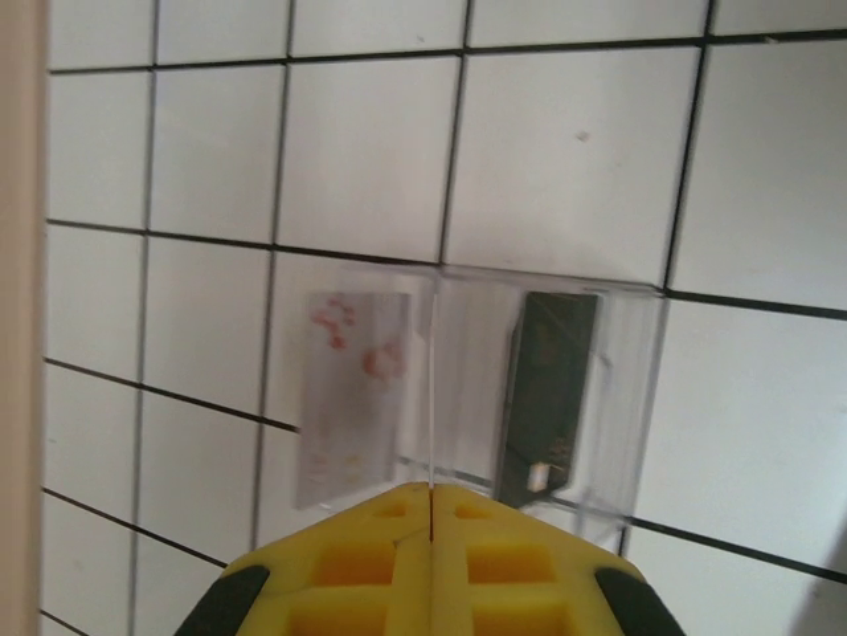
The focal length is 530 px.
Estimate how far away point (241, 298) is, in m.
0.303
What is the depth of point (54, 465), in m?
0.385
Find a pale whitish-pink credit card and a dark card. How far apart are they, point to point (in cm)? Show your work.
Pale whitish-pink credit card: at (360, 331), depth ≈ 20.9 cm
Dark card: at (553, 331), depth ≈ 19.9 cm
Difference in the image plane ≈ 7.5 cm
Depth difference = 20.9 - 19.9 = 1.0 cm
Total distance = √(difference in the image plane² + depth difference²) = √(7.5² + 1.0²) = 7.6 cm
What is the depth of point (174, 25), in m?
0.307
